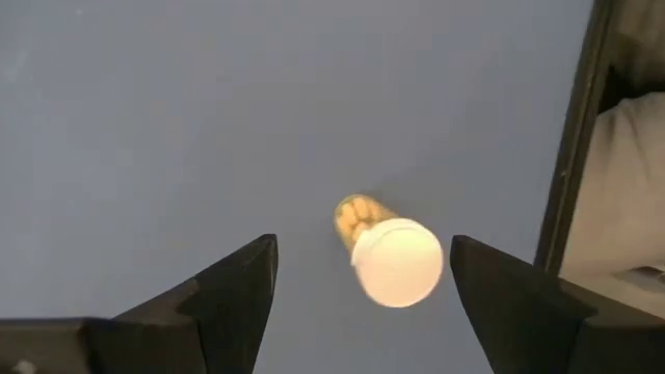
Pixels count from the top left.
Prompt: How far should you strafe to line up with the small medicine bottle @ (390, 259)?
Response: right 0.7 cm

